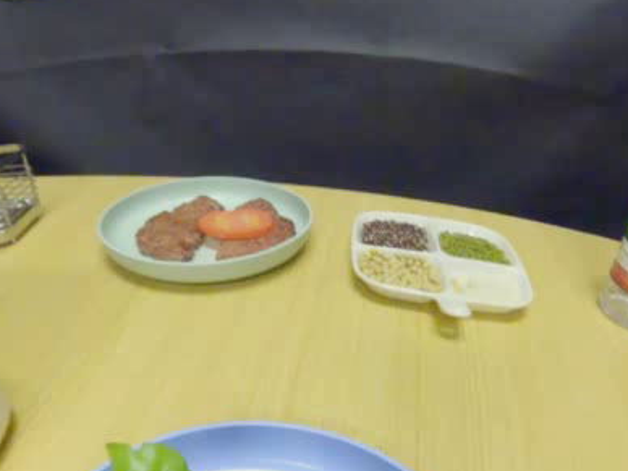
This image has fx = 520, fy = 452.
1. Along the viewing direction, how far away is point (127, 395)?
Looks like 11 in.
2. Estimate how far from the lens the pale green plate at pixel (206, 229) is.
About 19 in.
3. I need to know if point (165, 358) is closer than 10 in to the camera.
No.
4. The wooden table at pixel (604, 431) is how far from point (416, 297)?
It's about 7 in.
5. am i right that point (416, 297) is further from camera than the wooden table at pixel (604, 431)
Yes.
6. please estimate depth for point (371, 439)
11 in or so.
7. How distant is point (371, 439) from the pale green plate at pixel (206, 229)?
Just about 11 in.
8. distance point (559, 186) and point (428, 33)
They're about 12 in apart.
